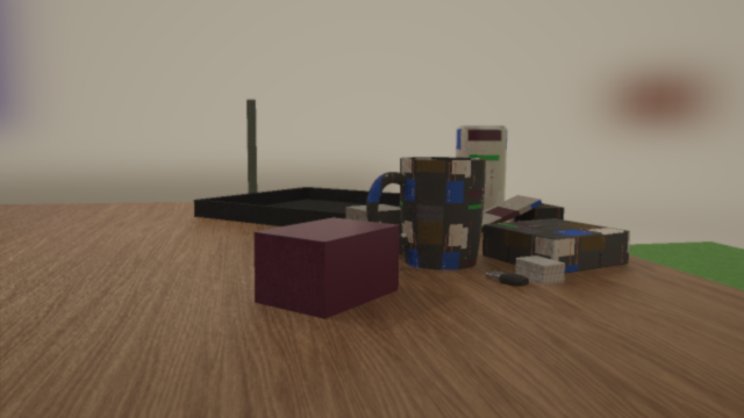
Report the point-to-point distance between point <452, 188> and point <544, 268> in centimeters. 9
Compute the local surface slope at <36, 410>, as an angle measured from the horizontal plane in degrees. 0
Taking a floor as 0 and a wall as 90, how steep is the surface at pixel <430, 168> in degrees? 90
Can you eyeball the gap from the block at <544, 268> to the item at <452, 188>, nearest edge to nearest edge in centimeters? 4
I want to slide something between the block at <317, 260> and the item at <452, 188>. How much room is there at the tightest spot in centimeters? 4
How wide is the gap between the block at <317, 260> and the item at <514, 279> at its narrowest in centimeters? 7
